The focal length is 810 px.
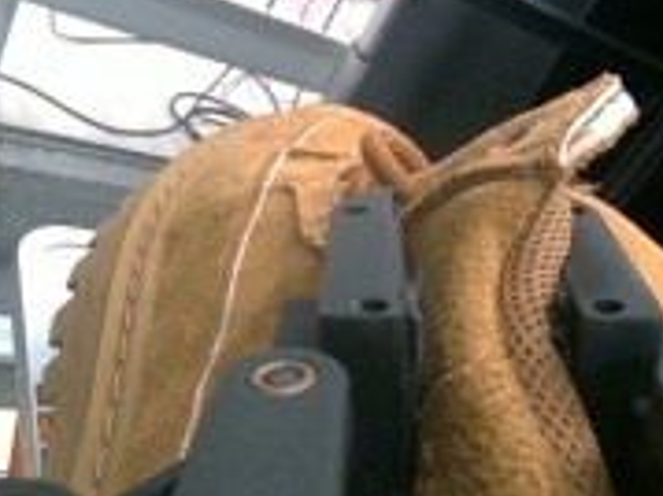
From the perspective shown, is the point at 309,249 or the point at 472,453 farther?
the point at 309,249

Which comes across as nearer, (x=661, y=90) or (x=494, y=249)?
(x=494, y=249)

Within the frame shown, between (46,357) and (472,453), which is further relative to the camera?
(46,357)

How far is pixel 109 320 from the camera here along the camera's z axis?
17.1 cm

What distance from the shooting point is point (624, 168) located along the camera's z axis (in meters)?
1.50

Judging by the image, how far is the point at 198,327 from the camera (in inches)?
6.00

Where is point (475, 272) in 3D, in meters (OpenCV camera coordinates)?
(0.017, 0.003, 0.095)

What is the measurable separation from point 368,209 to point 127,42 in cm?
223.7

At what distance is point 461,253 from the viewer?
9.8 cm

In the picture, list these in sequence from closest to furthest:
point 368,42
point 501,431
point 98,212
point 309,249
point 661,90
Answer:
point 501,431 < point 309,249 < point 661,90 < point 98,212 < point 368,42

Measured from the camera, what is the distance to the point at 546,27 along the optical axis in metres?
1.21

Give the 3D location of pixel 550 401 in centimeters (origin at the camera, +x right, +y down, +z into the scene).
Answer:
(2.3, 1.6, 8.2)

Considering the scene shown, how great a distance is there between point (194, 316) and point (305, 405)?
0.09 m

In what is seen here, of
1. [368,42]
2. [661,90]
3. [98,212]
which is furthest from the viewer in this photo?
[368,42]

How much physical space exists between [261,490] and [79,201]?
1.67 metres

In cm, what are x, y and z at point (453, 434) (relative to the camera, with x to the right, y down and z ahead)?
(1.3, 2.0, 8.4)

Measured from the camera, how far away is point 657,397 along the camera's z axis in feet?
0.23

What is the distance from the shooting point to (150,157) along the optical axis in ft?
6.17

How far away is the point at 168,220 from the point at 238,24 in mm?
1703

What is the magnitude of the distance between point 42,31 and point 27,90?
11.03 inches

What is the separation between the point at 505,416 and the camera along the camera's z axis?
0.08 meters

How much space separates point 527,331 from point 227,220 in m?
0.09

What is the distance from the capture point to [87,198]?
1.67 metres
